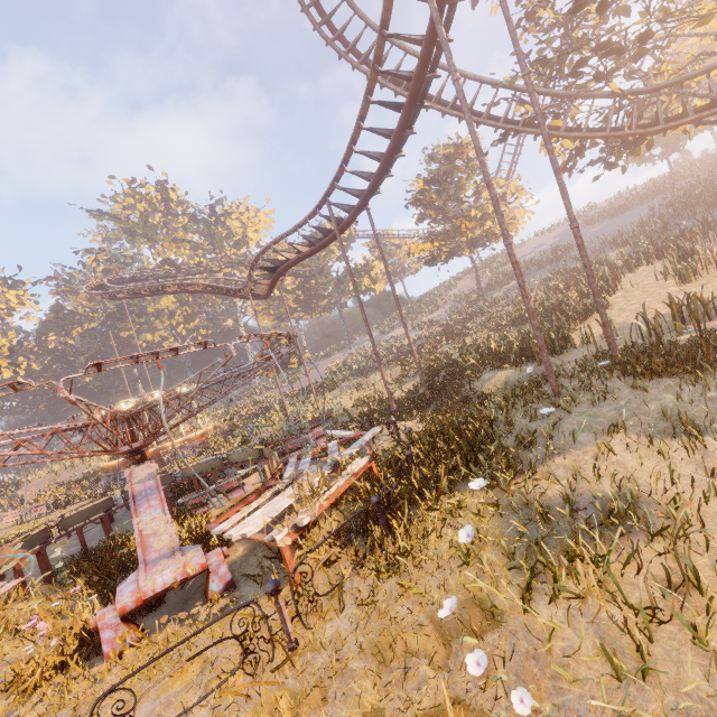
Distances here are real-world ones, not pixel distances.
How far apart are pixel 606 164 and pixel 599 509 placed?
20770mm

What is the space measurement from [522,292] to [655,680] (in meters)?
7.20

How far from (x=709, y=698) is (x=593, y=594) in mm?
1037

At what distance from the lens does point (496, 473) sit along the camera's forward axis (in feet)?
18.5

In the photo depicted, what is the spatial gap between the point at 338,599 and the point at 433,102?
21.2m

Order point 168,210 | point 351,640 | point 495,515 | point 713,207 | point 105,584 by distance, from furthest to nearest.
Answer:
point 168,210
point 713,207
point 105,584
point 495,515
point 351,640

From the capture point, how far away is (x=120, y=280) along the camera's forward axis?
146 ft

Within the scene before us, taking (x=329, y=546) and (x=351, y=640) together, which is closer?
(x=351, y=640)

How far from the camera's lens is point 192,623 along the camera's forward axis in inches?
205

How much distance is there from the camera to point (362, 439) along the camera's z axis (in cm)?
984

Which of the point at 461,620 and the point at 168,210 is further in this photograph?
the point at 168,210

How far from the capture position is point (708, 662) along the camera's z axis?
247 cm

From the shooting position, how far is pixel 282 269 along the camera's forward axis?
18.7 m

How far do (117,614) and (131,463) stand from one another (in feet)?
16.4

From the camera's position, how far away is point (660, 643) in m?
2.71

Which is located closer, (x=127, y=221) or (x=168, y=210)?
(x=127, y=221)

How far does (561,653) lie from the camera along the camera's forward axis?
2.95m

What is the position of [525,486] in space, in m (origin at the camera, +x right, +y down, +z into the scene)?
(2.54, 1.94, 5.43)

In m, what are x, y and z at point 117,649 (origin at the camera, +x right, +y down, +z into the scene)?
(-3.32, 4.00, 4.93)

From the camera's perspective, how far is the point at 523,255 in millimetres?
54250

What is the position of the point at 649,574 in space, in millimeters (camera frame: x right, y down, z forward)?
(2724, 2021, 3359)

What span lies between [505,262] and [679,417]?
54.9m

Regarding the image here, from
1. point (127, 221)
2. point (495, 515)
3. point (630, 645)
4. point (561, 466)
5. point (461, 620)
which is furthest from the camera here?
point (127, 221)
